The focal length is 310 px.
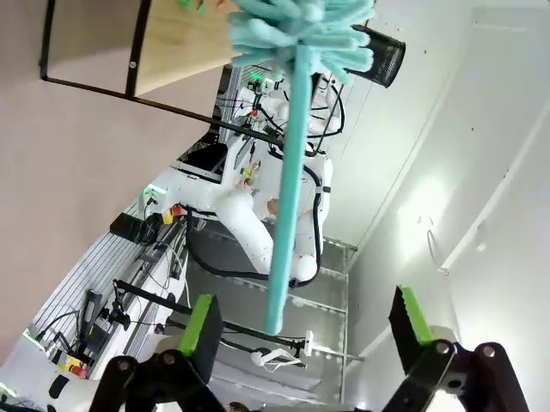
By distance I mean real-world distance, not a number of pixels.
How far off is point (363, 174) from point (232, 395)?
3.032m

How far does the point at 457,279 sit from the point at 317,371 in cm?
185.0

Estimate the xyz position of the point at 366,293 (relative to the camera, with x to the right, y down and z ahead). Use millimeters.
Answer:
(1174, 1068, 3834)

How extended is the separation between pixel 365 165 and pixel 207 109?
10.265ft

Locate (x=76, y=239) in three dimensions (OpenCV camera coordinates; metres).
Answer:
(-0.382, 0.054, 0.511)

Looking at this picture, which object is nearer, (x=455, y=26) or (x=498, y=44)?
(x=498, y=44)

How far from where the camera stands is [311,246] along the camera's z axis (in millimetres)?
1158

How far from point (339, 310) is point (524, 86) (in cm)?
324.8

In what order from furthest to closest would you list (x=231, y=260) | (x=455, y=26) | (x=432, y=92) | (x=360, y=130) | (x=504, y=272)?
1. (x=231, y=260)
2. (x=360, y=130)
3. (x=432, y=92)
4. (x=455, y=26)
5. (x=504, y=272)

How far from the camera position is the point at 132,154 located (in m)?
0.638

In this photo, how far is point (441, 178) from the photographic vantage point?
280.2cm

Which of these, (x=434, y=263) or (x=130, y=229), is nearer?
(x=130, y=229)

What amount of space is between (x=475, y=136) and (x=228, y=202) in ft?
7.897

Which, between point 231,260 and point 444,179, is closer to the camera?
point 444,179

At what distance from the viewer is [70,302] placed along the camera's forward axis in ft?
2.464

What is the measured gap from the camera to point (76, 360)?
2.378 feet

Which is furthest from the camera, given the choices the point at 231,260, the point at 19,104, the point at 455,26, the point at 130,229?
the point at 231,260

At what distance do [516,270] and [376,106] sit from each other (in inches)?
96.71

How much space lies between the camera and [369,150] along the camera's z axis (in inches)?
145.88

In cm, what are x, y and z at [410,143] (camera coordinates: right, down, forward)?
(164.3, -81.9, 351.6)

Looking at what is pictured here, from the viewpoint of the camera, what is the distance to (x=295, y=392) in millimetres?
2858

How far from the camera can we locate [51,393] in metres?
0.398

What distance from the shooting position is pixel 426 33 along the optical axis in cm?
269.3
